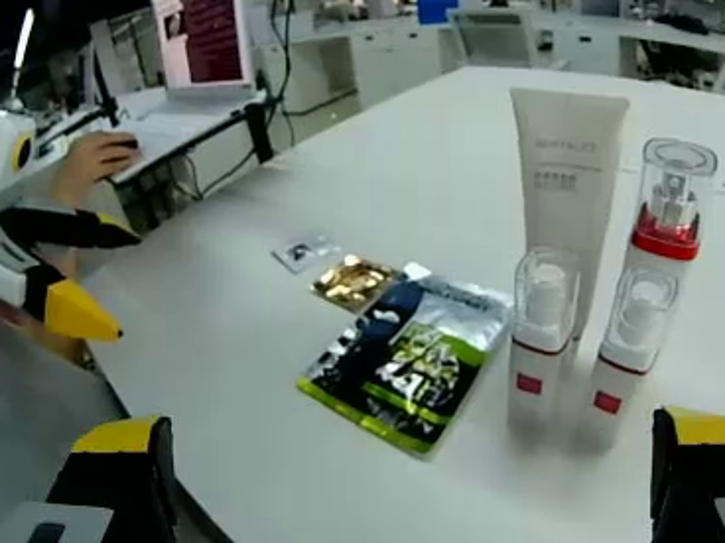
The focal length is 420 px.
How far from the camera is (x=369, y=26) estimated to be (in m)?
2.869

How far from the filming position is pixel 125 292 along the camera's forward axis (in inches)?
18.57

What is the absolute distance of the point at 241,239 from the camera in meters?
0.515

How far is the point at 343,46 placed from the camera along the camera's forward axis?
3.464 metres

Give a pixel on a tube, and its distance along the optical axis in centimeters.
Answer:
[568, 221], 20.4 centimeters

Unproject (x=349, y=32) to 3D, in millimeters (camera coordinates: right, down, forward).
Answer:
(-138, -1803, 2798)

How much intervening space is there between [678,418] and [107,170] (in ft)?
1.941

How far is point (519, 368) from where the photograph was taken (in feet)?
0.678

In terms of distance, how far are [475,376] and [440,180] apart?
32.9cm

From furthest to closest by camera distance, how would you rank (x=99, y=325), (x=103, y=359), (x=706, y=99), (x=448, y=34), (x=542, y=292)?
(x=448, y=34)
(x=706, y=99)
(x=103, y=359)
(x=99, y=325)
(x=542, y=292)

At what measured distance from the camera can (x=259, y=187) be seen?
63.5cm

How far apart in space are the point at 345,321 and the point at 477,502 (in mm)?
192

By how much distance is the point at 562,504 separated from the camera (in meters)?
0.192

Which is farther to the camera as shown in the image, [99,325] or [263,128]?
[263,128]

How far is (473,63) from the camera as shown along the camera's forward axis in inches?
77.09

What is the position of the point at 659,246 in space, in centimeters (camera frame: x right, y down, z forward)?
(14.2, -0.9, 16.4)

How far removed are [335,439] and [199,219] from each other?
437 millimetres

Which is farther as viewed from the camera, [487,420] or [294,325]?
[294,325]
